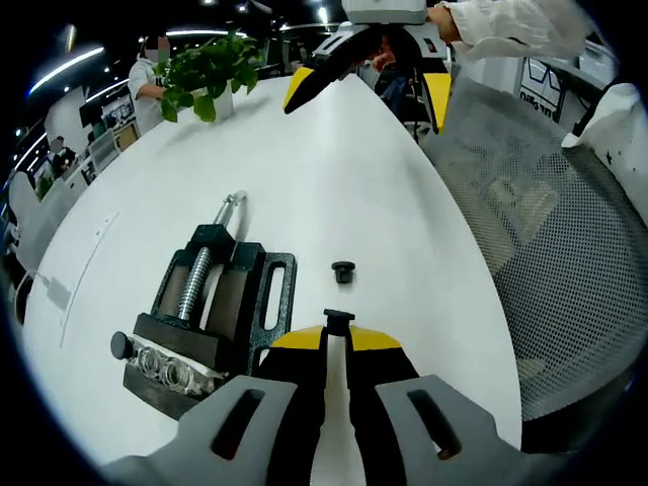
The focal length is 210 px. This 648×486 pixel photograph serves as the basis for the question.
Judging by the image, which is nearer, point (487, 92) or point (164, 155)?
point (487, 92)

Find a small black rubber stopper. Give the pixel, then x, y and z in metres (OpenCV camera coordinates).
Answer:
(336,320), at (0.003, 0.048, 0.118)

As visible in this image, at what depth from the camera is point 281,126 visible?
42.9cm

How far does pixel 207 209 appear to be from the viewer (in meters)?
0.240

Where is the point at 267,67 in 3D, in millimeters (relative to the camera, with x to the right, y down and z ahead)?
(-515, -1380, 1277)

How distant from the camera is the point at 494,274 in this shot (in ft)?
0.582

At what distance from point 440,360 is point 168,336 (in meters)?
0.181

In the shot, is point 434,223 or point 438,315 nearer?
point 438,315

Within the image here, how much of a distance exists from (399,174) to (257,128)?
0.352 meters

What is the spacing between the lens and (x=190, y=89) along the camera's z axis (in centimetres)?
38.8

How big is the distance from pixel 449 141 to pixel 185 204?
1.325 feet

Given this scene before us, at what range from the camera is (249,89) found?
1.730 ft

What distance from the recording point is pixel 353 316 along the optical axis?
122 millimetres

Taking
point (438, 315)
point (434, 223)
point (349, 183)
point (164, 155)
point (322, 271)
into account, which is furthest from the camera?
point (164, 155)

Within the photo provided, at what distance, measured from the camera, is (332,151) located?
329 mm

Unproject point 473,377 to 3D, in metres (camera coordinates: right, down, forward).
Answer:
(0.105, 0.103, 0.106)

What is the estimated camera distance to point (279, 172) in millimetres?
288

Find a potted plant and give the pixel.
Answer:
[208, 71]

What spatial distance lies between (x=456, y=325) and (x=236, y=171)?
341 millimetres
